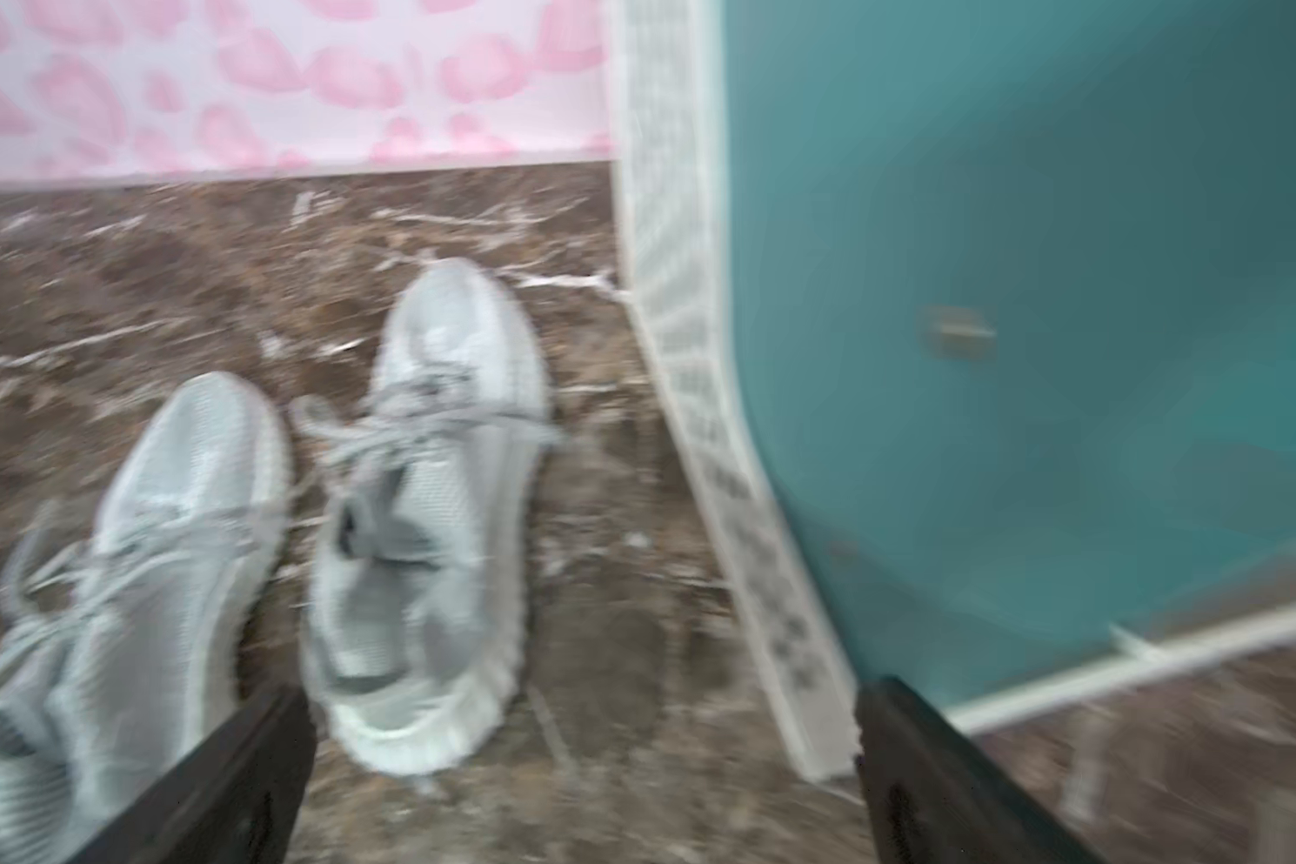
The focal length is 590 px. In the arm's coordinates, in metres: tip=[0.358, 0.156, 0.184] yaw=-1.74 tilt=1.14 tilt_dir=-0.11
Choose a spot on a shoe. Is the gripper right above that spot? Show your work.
Shoe: at (415, 589)
Where the gripper would land: (635, 813)
Offset right in the image ≈ -0.081 m
Offset up in the image ≈ 0.065 m
Image right, in the arm's axes = (cos(yaw), sin(yaw)) = (cos(-1.74), sin(-1.74)) = (-0.168, -0.986)
Image up, in the arm's axes = (-sin(yaw), cos(yaw)) = (0.986, -0.168)
Move = offset right × image right + offset up × image up = -0.081 × (-0.168, -0.986) + 0.065 × (0.986, -0.168) = (0.078, 0.069) m
New position = tip + move = (0.358, 0.156) + (0.078, 0.069) = (0.436, 0.225) m
Distance to move = √(0.078² + 0.069²) = 0.104 m
Lined up (within 0.02 m)? 0.104 ≥ 0.02, so no
